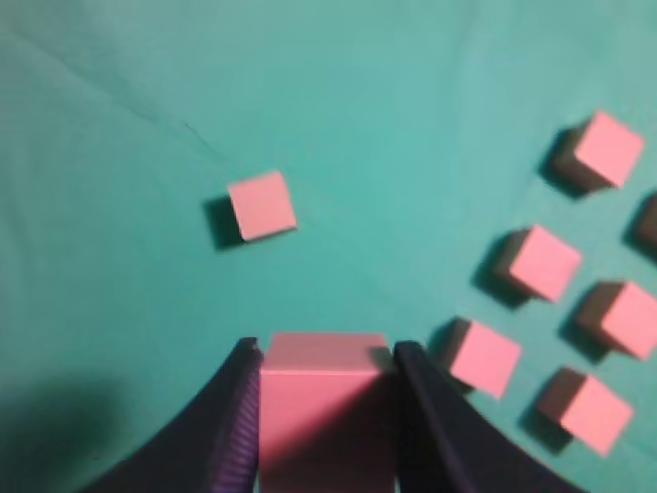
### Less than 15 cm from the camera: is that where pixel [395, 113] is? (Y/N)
N.

